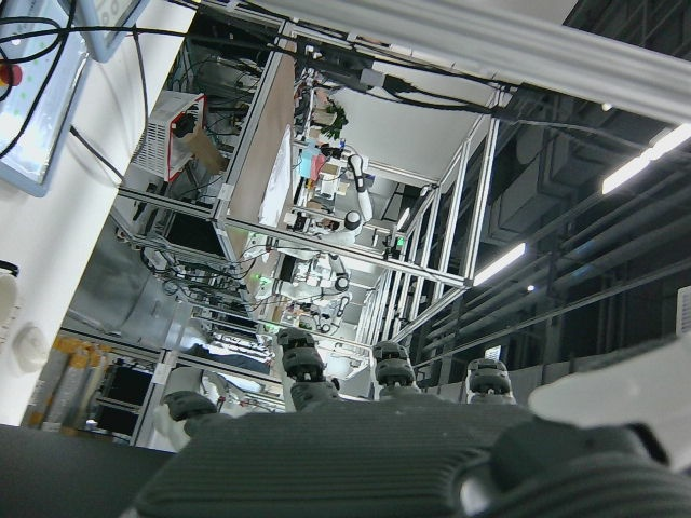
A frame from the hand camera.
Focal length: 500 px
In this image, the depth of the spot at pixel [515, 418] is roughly 92 millimeters.
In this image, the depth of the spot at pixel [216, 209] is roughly 2168 millimeters.
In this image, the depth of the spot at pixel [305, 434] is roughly 87 millimeters.
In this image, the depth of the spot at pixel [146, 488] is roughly 78 millimeters.
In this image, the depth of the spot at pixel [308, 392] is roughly 211 millimeters.
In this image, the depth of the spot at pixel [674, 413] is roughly 85 millimeters.
